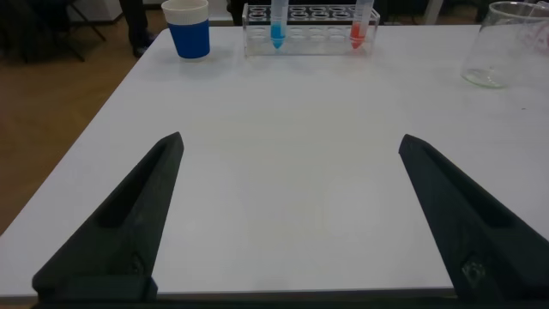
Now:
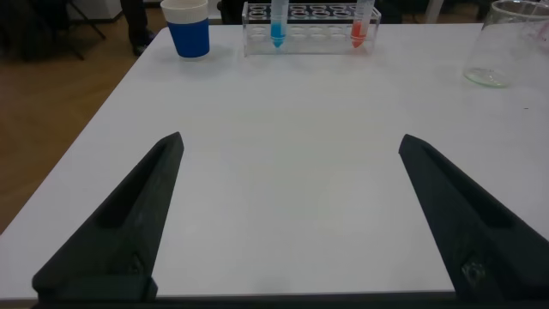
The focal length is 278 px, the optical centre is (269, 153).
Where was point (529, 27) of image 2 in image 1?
[526, 29]
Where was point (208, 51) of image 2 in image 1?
[208, 52]
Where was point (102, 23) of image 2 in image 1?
[102, 25]
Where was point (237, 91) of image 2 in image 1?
[237, 92]
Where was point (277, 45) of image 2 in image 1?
[277, 47]
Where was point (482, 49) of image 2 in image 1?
[480, 50]
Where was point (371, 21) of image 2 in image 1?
[370, 23]
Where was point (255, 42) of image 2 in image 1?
[255, 43]
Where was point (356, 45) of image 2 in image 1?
[355, 46]
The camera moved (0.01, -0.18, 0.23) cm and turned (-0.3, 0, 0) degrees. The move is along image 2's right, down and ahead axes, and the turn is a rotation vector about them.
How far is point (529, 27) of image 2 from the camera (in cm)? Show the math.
Same point in image 1: (526, 29)
Lens distortion: small
Corrected for the turn = (526, 29) rotated by (0.3, 0, 0) degrees = (527, 27)
Shift in x = 527 - 529 = -2 px, too small to triangulate
Estimated depth: about 37.0 cm
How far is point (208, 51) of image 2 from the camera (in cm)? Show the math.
Same point in image 1: (208, 52)
Lens distortion: small
Corrected for the turn = (208, 52) rotated by (0.3, 0, 0) degrees = (208, 50)
Shift in y = 50 - 51 = -1 px, too small to triangulate
Estimated depth: about 50.9 cm
